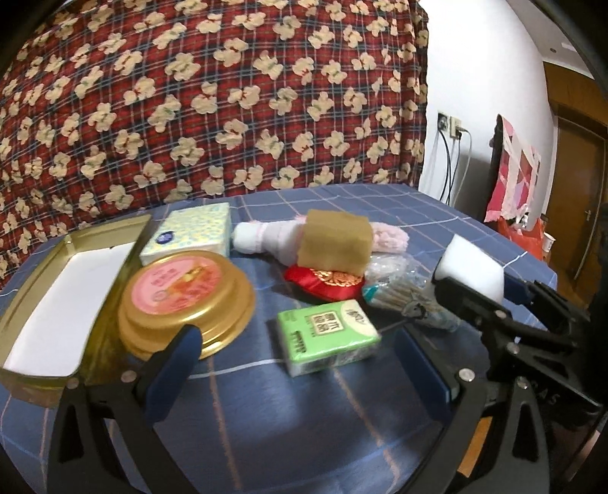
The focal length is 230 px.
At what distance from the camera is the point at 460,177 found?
2.482 feet

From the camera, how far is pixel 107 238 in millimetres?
286

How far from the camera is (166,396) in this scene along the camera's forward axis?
68 millimetres

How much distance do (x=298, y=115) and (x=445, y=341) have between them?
0.560 m

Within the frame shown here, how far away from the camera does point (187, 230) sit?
237 mm

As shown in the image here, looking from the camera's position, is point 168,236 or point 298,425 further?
point 168,236

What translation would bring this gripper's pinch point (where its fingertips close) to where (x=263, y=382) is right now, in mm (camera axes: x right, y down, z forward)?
(-24, 51, 16)

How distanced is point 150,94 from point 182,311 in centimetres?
48.6

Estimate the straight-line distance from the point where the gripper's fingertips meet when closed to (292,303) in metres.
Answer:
0.089

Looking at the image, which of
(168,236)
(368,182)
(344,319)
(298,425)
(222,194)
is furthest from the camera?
(368,182)

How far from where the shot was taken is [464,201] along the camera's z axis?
81.6 centimetres

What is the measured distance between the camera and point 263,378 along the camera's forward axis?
149mm

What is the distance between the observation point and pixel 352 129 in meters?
0.555

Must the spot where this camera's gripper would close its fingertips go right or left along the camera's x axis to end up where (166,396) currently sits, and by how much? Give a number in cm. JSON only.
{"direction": "left", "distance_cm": 5.0}

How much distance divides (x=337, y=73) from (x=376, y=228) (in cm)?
50.2

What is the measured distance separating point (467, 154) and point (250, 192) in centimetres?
89.5

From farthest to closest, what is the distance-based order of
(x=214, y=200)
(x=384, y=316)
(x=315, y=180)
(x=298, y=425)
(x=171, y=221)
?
(x=315, y=180) → (x=214, y=200) → (x=171, y=221) → (x=384, y=316) → (x=298, y=425)

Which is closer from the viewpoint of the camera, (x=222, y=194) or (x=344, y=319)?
(x=344, y=319)

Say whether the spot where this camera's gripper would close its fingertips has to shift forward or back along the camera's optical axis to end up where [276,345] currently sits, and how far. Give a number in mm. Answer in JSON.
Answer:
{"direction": "forward", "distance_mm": 45}

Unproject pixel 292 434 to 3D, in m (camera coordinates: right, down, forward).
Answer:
(-0.003, 0.107, 0.114)

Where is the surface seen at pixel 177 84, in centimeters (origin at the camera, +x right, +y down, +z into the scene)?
(-25.3, -37.1, 33.5)

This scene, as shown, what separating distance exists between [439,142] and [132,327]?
99.6 cm

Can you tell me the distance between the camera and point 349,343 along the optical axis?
14.8cm

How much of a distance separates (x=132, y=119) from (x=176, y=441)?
552 millimetres

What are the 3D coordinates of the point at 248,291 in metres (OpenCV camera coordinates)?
(-0.038, 0.024, 0.175)

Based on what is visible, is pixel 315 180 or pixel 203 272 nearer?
pixel 203 272

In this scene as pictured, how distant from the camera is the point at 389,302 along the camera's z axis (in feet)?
0.602
